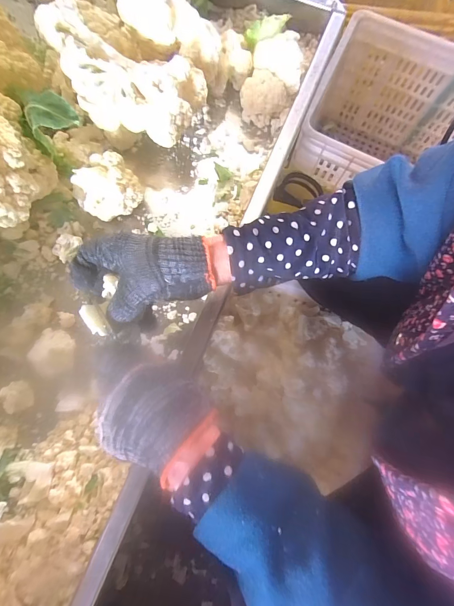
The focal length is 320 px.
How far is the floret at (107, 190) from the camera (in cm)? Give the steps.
Edge pixels: (89, 156), (131, 213)
Physical size: about 9.4 cm
Size in the image = sqrt((131 - 89)^2 + (213 - 156)^2) = 71 px
Depth = focal length * physical size / size in the image = 320 * 9.4 / 71 = 42.4 cm
